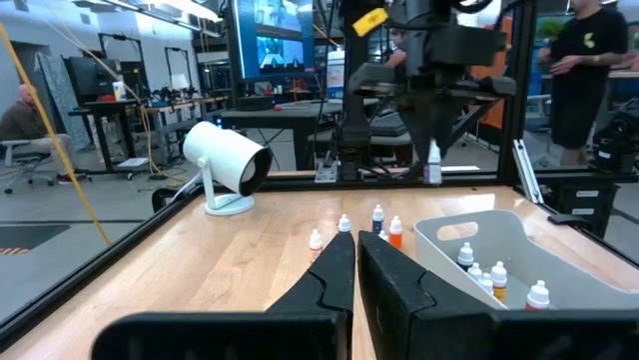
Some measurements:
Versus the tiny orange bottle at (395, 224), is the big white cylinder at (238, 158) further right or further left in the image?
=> Left.
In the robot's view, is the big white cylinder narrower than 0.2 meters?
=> Yes.
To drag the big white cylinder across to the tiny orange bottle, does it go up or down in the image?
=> Down.
